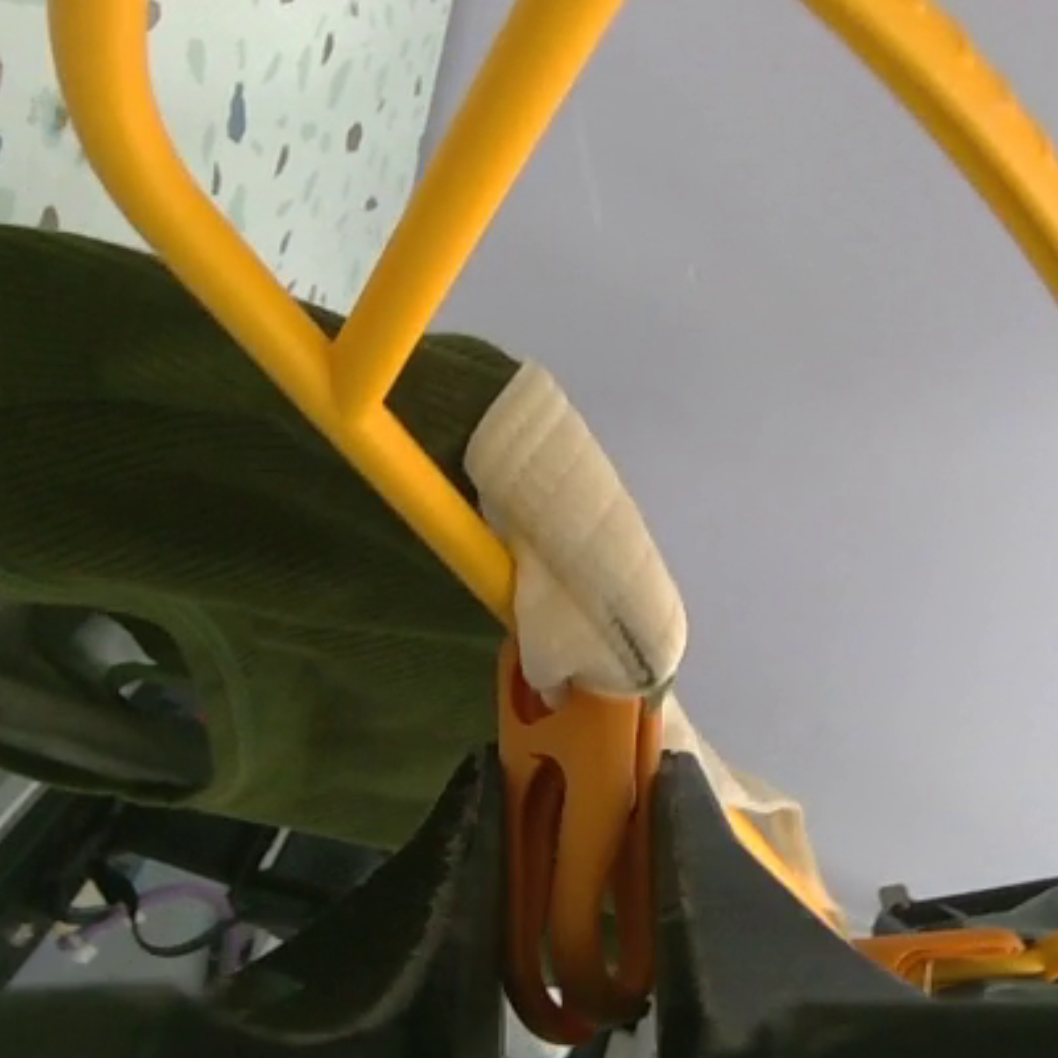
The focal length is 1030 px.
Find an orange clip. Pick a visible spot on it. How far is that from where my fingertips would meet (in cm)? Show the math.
Where the fingertips would meet: at (595, 759), depth ≈ 14.8 cm
Orange clip: at (579, 763), depth ≈ 12.0 cm
Forward = object depth - fingertip depth = 12.0 - 14.8 = -2.8 cm
Right of the fingertips ≈ 0.0 cm
Down from the fingertips ≈ -0.4 cm
Total distance = √(forward² + right² + down²) = √((-2.8)² + 0.0² + (-0.4)²) = 2.8 cm
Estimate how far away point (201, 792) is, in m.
0.180
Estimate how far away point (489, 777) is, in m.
0.127
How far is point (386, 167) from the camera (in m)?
0.531
